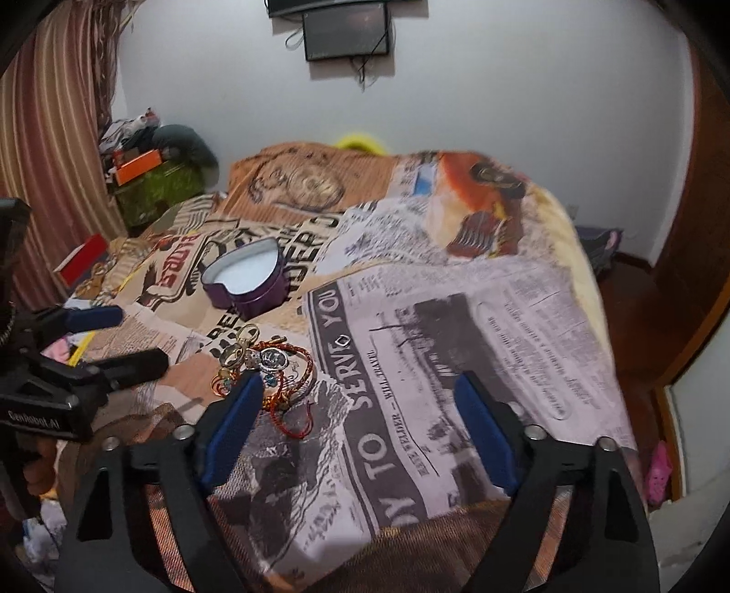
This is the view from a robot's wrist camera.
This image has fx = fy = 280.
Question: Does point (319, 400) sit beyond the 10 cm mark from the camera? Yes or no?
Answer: Yes

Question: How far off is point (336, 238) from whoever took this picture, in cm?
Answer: It's 36.5 cm away.

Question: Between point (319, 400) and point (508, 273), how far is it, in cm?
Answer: Just about 24.1 cm.

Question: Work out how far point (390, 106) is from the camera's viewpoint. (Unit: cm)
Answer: It's about 111.2 cm away.

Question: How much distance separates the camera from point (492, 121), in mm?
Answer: About 1031 mm from the camera.

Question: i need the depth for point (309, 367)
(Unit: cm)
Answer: 17.1 cm, roughly.

